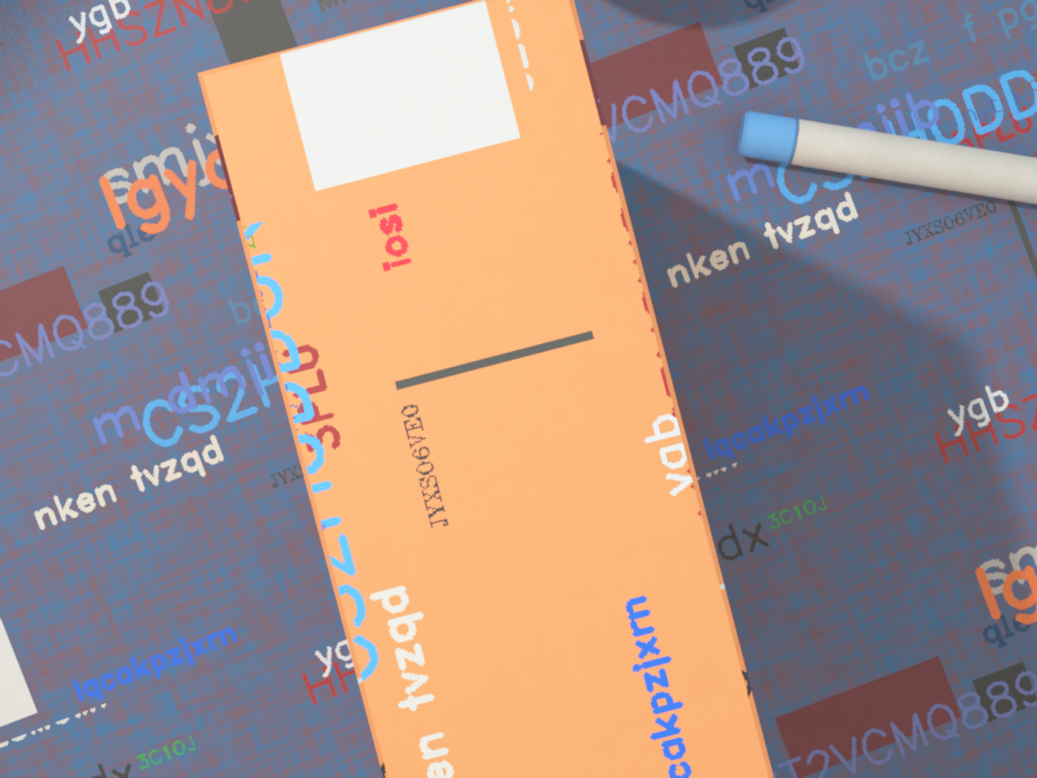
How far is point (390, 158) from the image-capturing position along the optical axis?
0.971 ft

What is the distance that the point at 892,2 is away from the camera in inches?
20.21

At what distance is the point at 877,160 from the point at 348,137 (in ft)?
0.787

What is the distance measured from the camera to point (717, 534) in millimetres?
518

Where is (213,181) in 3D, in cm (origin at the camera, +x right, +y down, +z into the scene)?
(-8.1, -5.5, 51.5)

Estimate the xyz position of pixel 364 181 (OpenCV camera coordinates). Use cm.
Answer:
(-2.4, -3.2, 29.6)

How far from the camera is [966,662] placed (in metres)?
0.519

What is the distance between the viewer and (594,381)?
0.297 m

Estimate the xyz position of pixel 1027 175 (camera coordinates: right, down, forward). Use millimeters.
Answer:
(132, -56, 503)

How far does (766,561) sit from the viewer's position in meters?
0.518

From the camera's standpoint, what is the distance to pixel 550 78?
0.969ft

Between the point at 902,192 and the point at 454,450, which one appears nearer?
the point at 454,450

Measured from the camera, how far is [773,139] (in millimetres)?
503

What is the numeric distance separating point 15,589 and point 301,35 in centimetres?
16.7

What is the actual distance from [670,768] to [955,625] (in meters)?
0.239

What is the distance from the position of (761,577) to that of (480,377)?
0.238 m

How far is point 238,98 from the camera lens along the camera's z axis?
29.6cm

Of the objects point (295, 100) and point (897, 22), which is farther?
point (897, 22)

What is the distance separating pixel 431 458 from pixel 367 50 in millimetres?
63

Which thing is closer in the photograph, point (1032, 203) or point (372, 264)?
point (372, 264)

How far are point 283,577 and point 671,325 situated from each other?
0.406ft
